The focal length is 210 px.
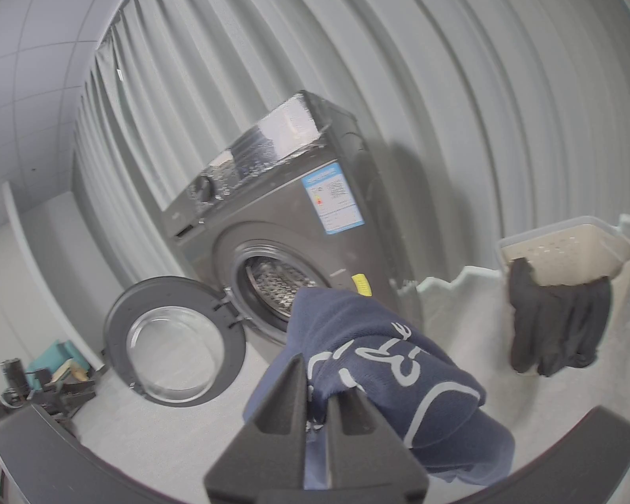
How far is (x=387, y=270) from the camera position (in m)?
0.379

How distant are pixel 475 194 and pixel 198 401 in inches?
51.25

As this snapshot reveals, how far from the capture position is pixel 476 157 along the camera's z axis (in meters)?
0.626

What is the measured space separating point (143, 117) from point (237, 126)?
0.832 meters

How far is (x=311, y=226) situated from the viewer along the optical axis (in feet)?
1.262

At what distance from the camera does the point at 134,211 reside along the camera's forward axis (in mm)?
1378

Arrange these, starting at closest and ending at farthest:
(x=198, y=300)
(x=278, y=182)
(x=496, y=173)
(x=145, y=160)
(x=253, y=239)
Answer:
(x=278, y=182) → (x=253, y=239) → (x=198, y=300) → (x=496, y=173) → (x=145, y=160)

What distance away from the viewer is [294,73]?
2.356ft

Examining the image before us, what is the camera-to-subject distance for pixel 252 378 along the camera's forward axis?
94.1 centimetres

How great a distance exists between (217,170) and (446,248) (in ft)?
3.035

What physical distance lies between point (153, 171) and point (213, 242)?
126.8 centimetres

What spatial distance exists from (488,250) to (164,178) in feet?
6.526

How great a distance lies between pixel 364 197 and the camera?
34.6 cm

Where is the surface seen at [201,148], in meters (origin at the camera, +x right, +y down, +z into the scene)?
(-0.668, -0.608, 1.029)

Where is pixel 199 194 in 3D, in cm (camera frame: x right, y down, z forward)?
(-27.0, -13.3, 43.0)

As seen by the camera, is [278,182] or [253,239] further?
[253,239]

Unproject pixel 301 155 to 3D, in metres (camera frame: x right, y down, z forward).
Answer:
(-0.022, -0.160, 0.318)

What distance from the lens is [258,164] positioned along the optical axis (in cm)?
34.8

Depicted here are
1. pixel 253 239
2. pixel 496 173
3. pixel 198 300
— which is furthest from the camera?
pixel 496 173

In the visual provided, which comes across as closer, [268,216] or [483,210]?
[268,216]

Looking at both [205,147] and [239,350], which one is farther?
[205,147]

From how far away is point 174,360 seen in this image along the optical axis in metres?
0.530

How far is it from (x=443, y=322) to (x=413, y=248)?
354 mm
